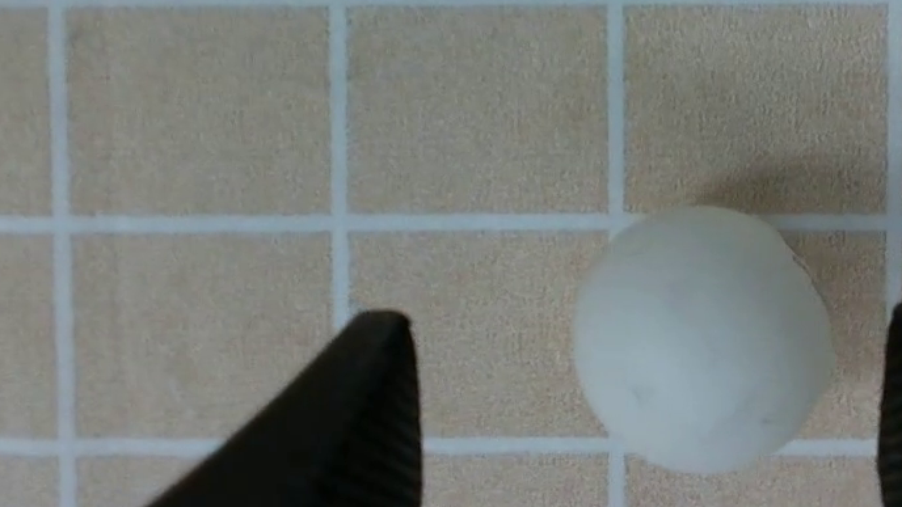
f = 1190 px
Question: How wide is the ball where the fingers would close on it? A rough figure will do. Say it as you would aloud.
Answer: four centimetres

